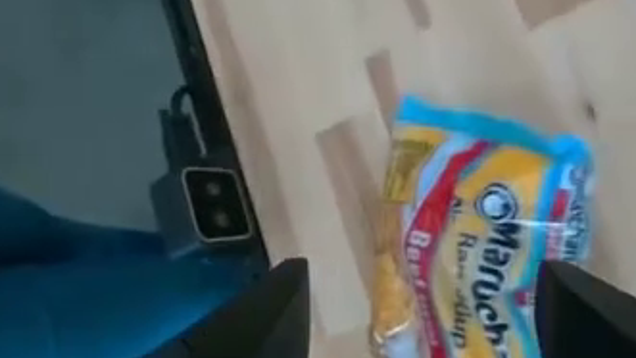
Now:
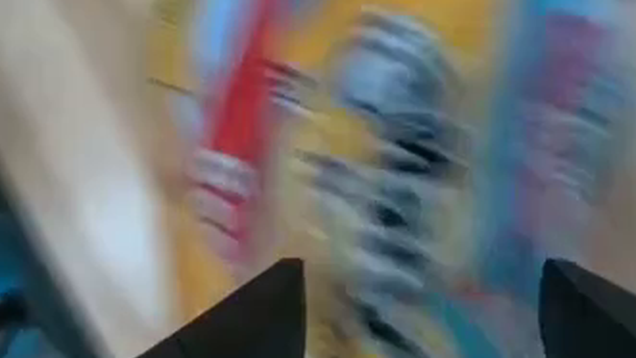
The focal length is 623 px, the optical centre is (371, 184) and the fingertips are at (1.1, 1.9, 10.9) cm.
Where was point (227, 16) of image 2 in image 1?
[433, 176]
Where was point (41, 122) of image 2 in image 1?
[299, 215]
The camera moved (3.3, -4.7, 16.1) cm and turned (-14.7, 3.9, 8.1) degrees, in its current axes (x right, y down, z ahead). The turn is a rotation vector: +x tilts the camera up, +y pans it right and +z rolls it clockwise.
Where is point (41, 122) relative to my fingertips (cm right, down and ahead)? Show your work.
Same point in image 1: (299, 215)
Lens distortion: small
With the camera's turn undone = (299, 215) rotated by (14.7, -3.9, -8.1) degrees = (248, 67)
Shift in x = 248 - 41 = 207 px
Pixels from centre = 248 - 371 = -123 px
Depth = (focal length * move right - pixels from centre * move ahead) / shift = (623 * 3.3 - (-123) * 16.1) / 207 = (2055.9 - (-1980.3)) / 207 = 4036.2 / 207 = 19.5 cm
Right of the camera ≈ -10.5 cm
Down from the camera ≈ -2.0 cm
Offset = (right, down, depth) - fingertips = (-10.5, -2.0, 19.5) - (1.1, 1.9, 10.9) = (-11.6, -3.9, 8.6) cm
Between the fingers? no
